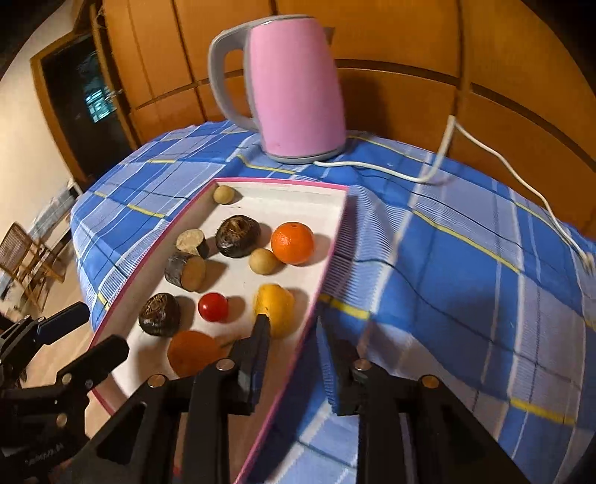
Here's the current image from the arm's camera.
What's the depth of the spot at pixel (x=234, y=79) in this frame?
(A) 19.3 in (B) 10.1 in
A

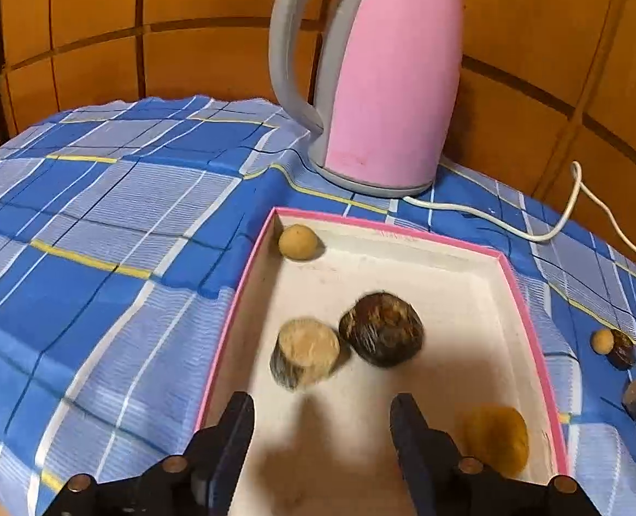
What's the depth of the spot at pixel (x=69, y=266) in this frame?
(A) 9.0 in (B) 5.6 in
A

